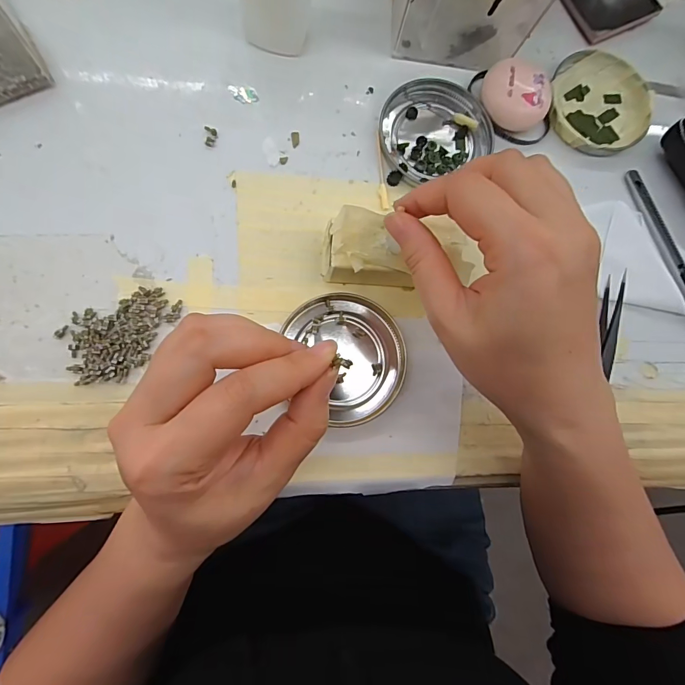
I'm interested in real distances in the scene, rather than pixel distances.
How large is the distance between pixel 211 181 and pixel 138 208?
0.048m

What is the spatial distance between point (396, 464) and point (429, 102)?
0.247 meters

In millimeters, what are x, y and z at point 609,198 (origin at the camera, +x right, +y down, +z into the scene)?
(195, -105, 289)

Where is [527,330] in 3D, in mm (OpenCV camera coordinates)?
(74, -5, 158)

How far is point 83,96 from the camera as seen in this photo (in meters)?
0.251

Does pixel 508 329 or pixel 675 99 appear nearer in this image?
pixel 508 329

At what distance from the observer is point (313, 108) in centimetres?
27.0

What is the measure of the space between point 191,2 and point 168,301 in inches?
8.08

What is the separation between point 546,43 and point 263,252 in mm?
269

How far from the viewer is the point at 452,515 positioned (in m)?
0.390

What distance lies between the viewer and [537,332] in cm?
15.8

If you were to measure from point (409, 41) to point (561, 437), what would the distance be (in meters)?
0.283

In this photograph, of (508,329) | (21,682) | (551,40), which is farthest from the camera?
(551,40)

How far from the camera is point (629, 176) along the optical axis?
29.6 centimetres

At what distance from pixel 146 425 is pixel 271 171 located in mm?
186

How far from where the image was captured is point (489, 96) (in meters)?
0.274

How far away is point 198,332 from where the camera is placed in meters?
0.144

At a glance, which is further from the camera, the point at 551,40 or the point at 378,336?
the point at 551,40

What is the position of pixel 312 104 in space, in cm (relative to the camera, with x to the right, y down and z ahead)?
(-2.1, -16.2, 27.0)

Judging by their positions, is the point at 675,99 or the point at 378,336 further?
the point at 675,99

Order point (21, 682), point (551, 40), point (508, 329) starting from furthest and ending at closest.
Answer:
point (551, 40)
point (21, 682)
point (508, 329)

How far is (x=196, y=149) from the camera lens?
0.839 feet

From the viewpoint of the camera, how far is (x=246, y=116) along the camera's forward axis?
0.862 ft
